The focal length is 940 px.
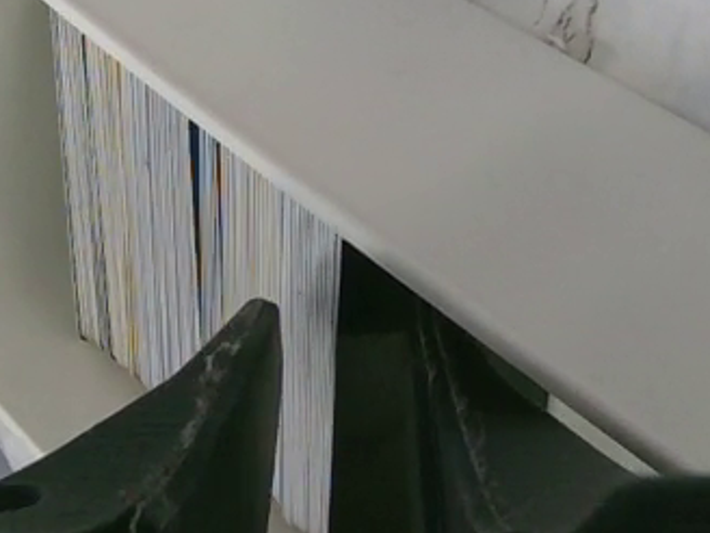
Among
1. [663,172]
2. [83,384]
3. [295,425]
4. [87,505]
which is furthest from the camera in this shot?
[83,384]

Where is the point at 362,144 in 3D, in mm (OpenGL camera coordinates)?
(1, 16, -122)

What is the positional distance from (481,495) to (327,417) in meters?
0.085

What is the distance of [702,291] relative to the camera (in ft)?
0.371

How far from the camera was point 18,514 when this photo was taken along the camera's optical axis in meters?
0.070

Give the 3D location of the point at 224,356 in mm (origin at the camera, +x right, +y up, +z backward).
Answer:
(-16, -11, -117)

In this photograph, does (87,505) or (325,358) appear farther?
(325,358)

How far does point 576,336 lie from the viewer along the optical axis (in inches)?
3.93

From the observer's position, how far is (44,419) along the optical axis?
0.631ft

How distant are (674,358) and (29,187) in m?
0.140

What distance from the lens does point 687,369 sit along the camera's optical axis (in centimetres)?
10.0

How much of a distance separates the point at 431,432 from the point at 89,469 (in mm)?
34

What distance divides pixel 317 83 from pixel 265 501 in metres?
0.058

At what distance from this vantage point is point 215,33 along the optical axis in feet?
0.452

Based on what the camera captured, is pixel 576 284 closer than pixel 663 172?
Yes

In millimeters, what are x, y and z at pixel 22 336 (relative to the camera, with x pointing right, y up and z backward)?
(-70, -15, -203)

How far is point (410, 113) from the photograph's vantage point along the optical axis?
13.2 cm

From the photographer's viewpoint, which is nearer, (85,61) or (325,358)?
(325,358)

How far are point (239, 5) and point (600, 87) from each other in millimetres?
63

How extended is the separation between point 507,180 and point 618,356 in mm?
33

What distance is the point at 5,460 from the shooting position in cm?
47.3

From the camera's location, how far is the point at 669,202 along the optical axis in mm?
129

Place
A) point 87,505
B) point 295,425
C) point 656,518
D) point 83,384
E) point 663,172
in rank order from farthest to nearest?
point 83,384 > point 295,425 > point 663,172 > point 87,505 > point 656,518
